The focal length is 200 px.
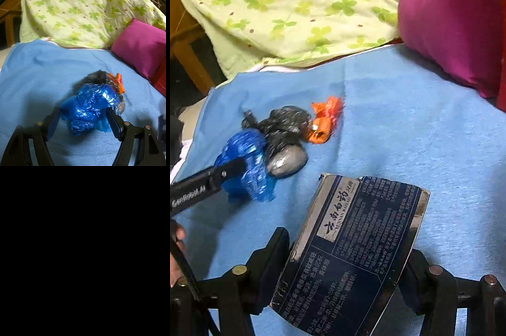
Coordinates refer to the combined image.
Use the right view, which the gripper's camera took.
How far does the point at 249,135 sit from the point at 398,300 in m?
0.234

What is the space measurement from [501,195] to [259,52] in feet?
3.125

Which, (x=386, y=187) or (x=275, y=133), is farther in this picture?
(x=275, y=133)

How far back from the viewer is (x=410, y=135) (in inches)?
8.48

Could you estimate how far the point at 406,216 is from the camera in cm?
8.8

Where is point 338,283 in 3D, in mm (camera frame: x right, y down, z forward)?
(0, 54, 83)

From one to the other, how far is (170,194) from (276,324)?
144mm

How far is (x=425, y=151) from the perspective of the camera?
195 millimetres

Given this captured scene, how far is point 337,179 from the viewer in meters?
0.105

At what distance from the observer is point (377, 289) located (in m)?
0.077

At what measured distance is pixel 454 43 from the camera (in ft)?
0.711

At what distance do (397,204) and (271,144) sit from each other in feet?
0.612

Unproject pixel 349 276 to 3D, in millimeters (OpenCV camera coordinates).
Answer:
(5, 50, 83)

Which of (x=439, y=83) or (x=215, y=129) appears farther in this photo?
(x=215, y=129)

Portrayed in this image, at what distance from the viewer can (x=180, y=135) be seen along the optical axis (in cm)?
60.0

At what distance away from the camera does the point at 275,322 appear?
5.12 inches

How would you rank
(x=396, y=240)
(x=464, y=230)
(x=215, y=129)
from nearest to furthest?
(x=396, y=240)
(x=464, y=230)
(x=215, y=129)
